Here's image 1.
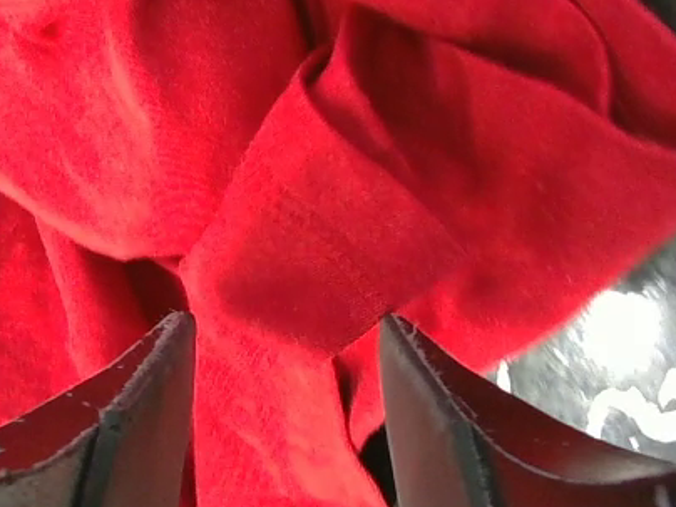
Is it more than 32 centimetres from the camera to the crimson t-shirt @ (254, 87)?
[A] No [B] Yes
A
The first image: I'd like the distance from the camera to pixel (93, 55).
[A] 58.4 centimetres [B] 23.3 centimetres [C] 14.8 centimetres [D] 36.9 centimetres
C
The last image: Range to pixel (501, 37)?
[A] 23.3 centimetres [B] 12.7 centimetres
B
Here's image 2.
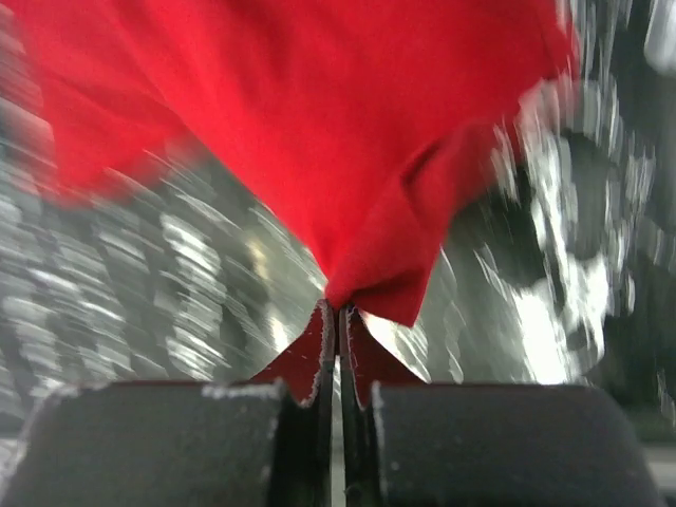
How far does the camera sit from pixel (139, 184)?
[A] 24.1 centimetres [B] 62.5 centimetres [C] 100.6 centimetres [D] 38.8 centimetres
D
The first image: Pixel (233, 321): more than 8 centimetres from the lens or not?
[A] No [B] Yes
B
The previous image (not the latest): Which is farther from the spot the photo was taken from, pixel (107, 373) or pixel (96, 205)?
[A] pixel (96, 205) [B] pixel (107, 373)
A
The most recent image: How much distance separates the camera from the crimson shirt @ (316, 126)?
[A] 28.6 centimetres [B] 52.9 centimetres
A
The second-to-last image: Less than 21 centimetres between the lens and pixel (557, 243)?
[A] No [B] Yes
B
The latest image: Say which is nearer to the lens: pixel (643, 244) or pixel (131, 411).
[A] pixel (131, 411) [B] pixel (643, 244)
A
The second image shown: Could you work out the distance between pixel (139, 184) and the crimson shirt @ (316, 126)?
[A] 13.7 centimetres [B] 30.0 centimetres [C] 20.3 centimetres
C
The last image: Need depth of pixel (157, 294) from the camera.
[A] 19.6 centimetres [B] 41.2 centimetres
B
